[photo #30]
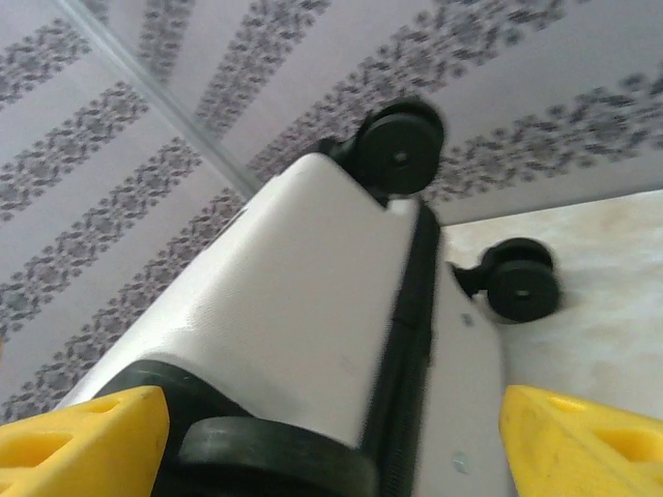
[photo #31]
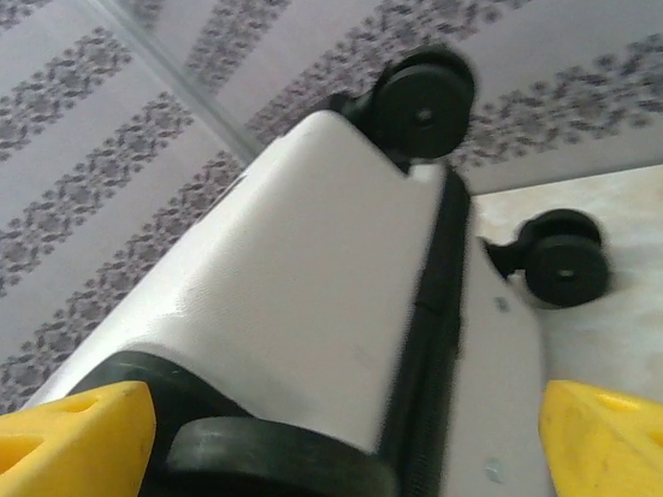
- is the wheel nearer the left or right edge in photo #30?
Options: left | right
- right
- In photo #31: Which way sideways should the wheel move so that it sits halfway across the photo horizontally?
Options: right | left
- left
